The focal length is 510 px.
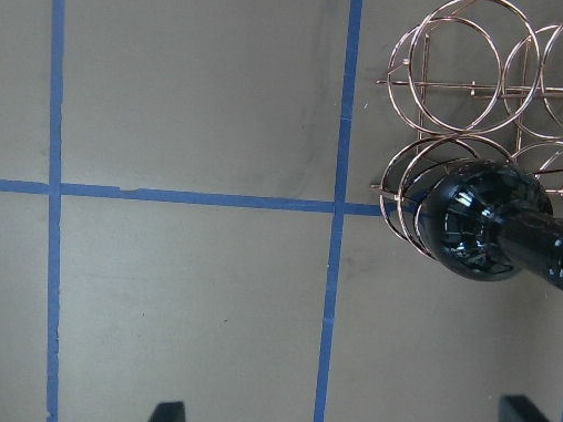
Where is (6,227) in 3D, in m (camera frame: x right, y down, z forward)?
(-0.237, 0.014, 0.452)

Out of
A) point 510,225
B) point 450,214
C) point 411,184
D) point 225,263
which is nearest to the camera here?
point 510,225

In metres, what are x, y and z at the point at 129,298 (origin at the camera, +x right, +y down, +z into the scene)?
(-0.135, 0.078, 0.460)

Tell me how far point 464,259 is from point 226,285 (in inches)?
9.25

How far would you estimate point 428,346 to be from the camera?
1.531 ft

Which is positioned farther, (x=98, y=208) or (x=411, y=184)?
(x=98, y=208)

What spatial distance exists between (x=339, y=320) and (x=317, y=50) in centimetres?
23.8

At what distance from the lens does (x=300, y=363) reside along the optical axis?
1.539 ft

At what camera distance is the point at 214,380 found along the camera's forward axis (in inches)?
18.55

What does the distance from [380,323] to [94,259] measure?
261 mm

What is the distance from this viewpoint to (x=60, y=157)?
443 millimetres

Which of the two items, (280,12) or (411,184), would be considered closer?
(411,184)

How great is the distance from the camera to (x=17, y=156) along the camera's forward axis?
44.3 cm

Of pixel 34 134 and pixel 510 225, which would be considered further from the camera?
pixel 34 134

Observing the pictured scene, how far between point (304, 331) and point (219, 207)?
0.446 ft

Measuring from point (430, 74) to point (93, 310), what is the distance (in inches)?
14.16

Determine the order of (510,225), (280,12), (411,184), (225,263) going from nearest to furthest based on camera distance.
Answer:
(510,225) → (411,184) → (280,12) → (225,263)

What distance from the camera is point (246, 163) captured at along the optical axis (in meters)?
0.44

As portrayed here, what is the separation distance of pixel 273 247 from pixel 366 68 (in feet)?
0.57

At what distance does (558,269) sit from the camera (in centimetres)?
19.9

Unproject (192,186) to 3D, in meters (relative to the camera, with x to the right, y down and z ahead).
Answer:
(-0.077, -0.021, 0.447)

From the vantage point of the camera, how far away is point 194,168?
44.4 cm

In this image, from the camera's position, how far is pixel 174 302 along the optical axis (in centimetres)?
46.1
